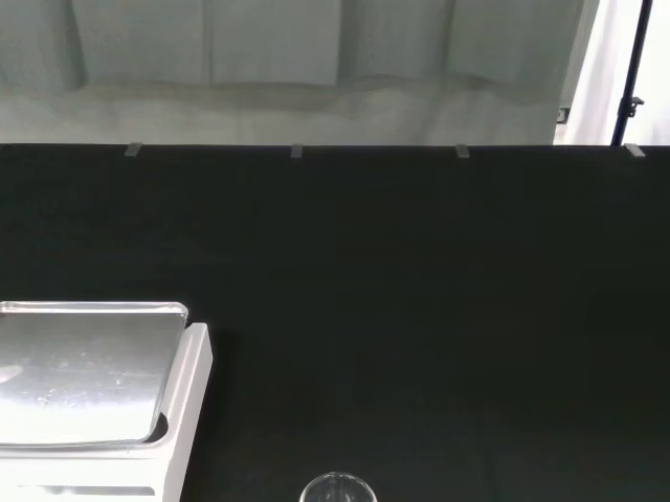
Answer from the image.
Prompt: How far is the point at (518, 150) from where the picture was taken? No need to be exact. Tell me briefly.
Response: Estimated at 1.02 metres.

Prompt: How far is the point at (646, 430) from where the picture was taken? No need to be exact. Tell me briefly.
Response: Estimated at 0.57 metres.

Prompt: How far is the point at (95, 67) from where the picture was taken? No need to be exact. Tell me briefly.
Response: Estimated at 1.00 metres.

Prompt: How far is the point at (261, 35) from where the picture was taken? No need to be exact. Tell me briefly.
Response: Estimated at 0.98 metres.

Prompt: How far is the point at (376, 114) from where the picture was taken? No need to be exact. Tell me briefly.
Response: Estimated at 1.05 metres.

